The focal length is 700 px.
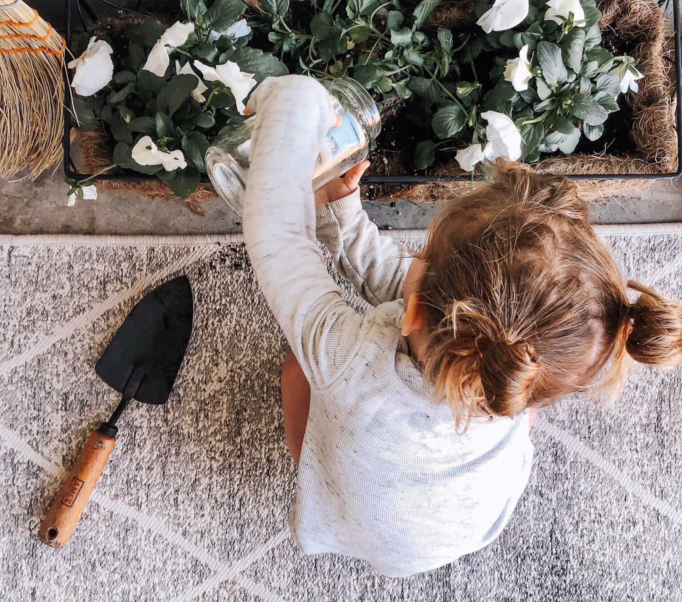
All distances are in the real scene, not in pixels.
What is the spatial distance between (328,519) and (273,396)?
0.91ft

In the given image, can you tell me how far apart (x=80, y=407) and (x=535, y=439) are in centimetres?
75

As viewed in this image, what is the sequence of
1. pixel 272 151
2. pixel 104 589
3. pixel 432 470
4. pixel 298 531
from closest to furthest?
pixel 272 151
pixel 432 470
pixel 298 531
pixel 104 589

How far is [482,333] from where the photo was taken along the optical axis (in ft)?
1.96

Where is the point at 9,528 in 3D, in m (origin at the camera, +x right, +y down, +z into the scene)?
(-0.53, 0.36, 1.19)

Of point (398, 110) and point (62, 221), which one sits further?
point (62, 221)

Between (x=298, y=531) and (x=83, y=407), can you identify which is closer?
(x=298, y=531)

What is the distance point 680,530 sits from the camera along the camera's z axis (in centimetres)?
115

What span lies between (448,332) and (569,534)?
70cm

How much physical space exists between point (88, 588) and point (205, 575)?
7.3 inches

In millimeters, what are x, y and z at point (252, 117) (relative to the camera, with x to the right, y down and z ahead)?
(-102, -214, 806)

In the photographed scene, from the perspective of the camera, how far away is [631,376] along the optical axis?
116 centimetres

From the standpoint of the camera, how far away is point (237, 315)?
1183 millimetres

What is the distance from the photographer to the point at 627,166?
3.18ft

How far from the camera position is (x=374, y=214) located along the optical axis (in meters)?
1.17

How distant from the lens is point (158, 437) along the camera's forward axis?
1.19 metres

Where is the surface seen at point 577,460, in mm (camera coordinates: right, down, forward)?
(396, 265, 1161)

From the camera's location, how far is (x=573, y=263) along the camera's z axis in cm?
62

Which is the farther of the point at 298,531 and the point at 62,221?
the point at 62,221

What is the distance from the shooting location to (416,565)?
37.0 inches

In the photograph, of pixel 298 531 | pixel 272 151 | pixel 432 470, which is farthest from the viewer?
pixel 298 531

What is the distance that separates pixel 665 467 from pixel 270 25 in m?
0.94

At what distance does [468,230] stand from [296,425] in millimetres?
500
